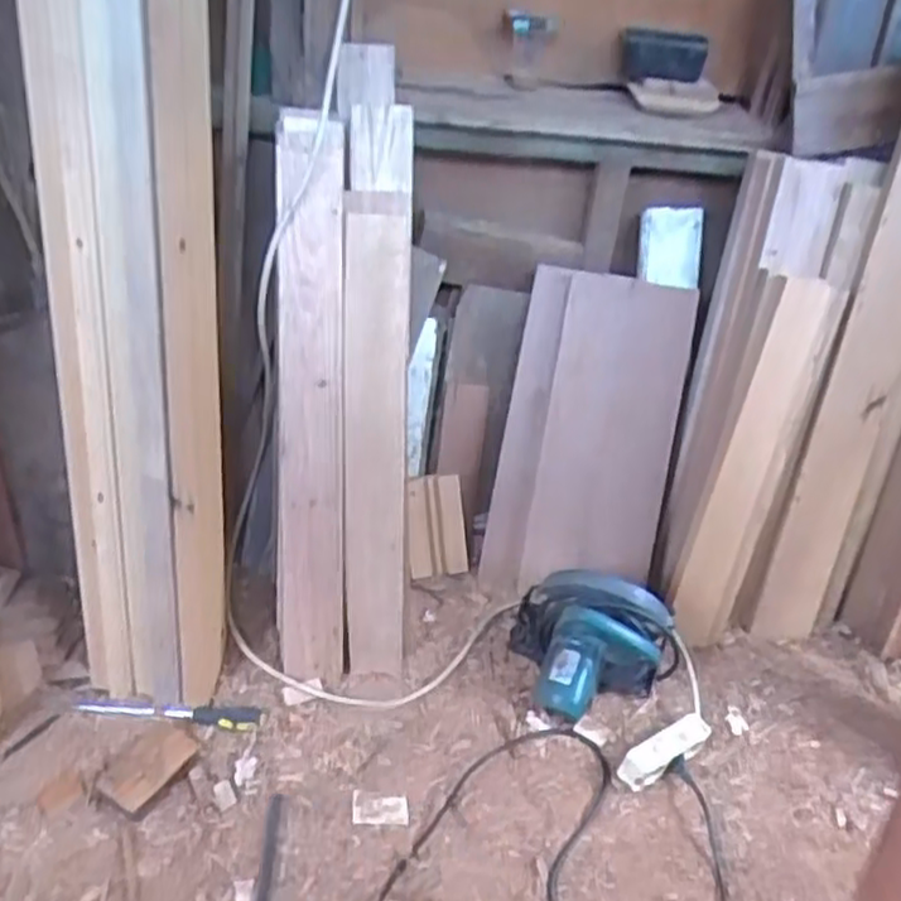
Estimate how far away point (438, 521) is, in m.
1.543
